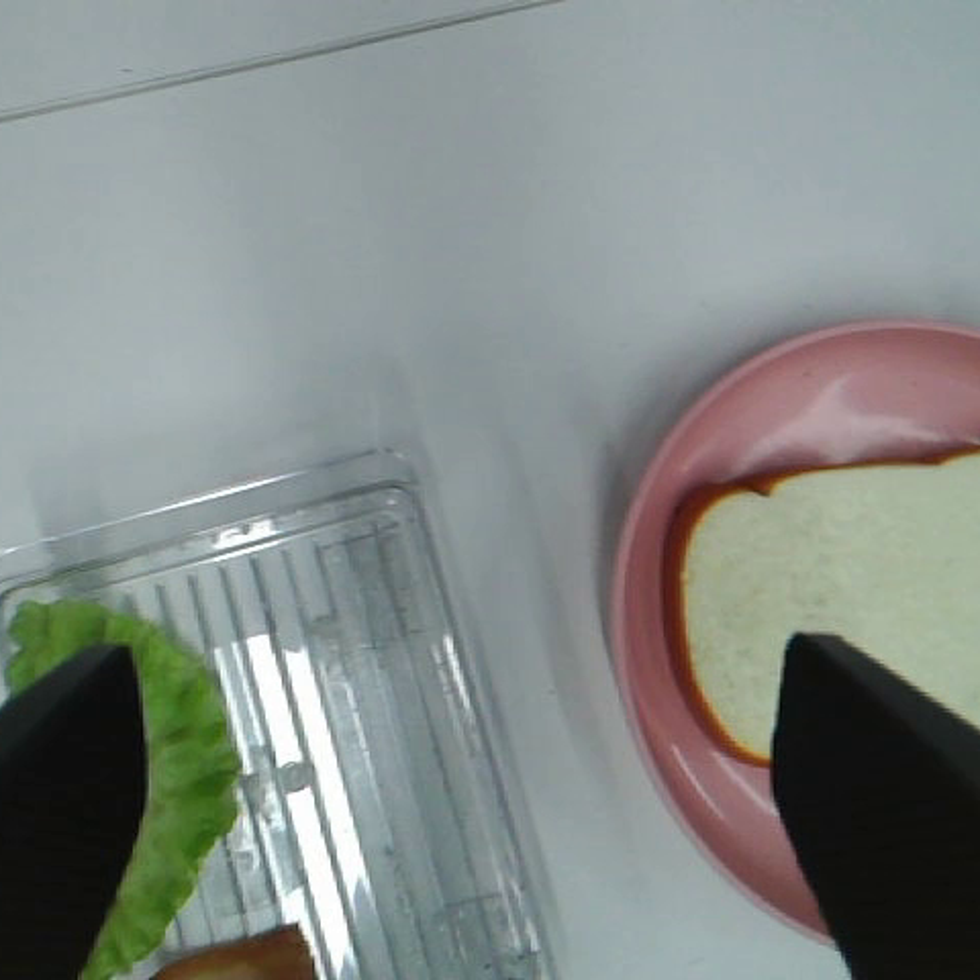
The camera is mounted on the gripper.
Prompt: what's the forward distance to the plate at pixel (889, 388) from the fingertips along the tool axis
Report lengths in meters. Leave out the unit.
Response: 0.243

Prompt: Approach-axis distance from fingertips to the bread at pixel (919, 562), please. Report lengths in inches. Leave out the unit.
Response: 7.9

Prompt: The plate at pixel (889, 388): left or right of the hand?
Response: right

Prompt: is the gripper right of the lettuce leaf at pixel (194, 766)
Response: Yes.

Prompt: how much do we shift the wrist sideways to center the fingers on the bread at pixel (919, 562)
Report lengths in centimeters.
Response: right by 15.9

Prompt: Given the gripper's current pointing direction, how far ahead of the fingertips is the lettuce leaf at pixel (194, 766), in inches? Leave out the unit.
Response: 7.1

